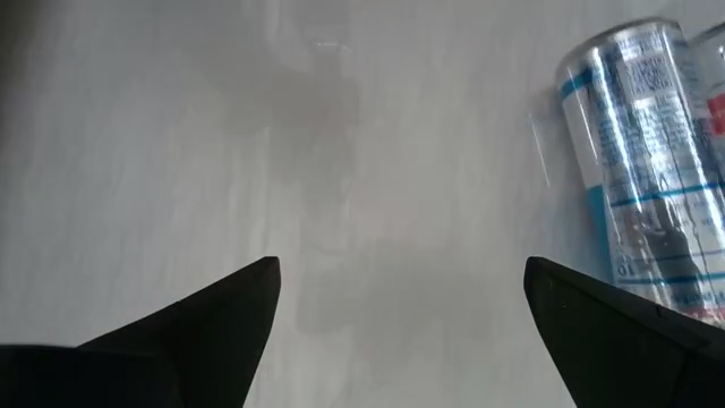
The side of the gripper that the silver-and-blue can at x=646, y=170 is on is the right.
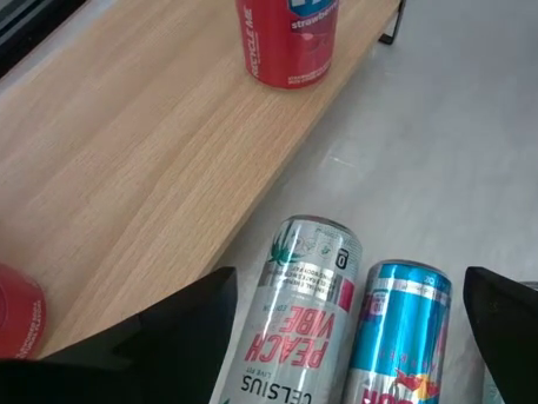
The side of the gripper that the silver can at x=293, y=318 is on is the left.
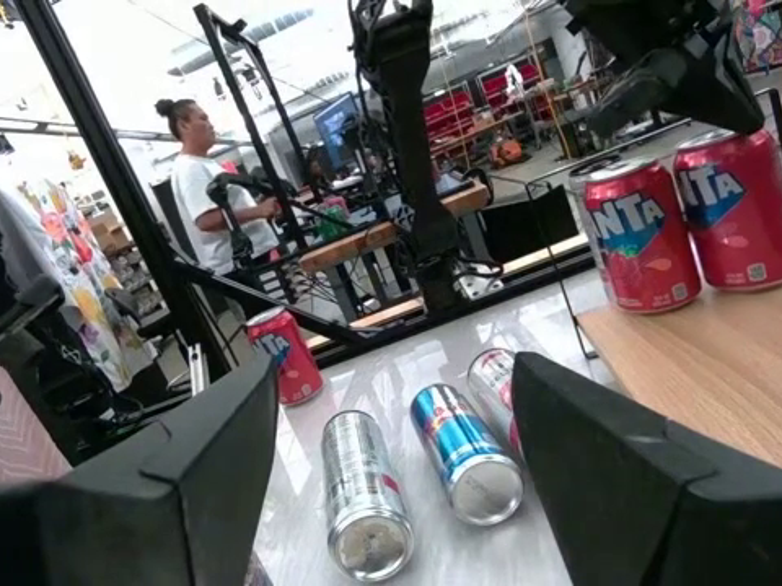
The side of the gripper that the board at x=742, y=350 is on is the right.
